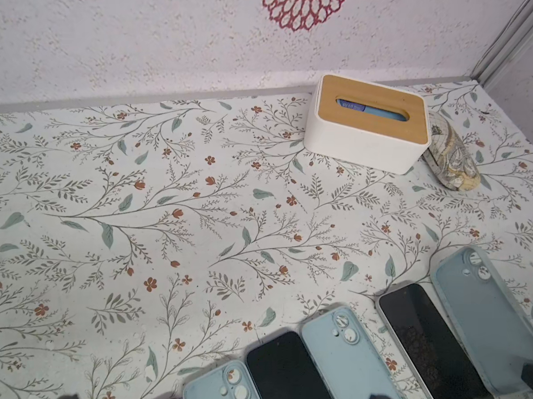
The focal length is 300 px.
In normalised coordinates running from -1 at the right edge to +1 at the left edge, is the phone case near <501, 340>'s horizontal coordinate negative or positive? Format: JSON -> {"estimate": "negative"}
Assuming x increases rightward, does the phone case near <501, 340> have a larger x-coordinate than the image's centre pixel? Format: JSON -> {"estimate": "yes"}
